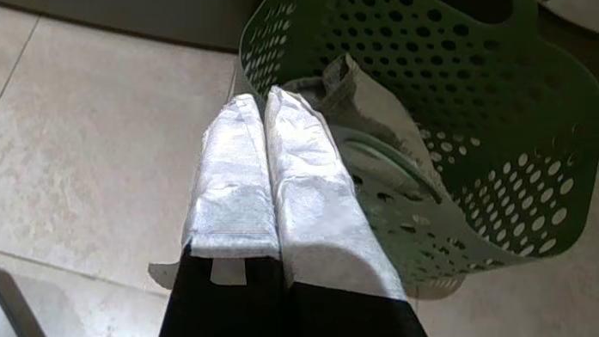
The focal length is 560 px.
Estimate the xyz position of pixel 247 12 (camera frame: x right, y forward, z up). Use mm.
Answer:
(-82, 843, 242)

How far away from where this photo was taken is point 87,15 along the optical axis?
0.844 meters

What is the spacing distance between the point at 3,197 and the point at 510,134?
703 mm

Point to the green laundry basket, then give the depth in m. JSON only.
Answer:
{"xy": [531, 165], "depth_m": 0.750}

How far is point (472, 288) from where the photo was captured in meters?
0.891

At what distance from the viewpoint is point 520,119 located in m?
0.764

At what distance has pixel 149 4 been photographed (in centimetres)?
82.0

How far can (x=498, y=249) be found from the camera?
55.6cm

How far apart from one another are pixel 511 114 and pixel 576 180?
14.3 centimetres

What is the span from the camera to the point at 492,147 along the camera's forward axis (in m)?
0.819

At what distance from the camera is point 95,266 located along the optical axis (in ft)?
2.425

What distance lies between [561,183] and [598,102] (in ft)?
0.324

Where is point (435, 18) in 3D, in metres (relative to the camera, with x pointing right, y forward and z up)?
(0.168, 0.717, 0.190)

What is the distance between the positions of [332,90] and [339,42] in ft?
0.230

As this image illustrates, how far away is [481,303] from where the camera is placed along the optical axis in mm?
883
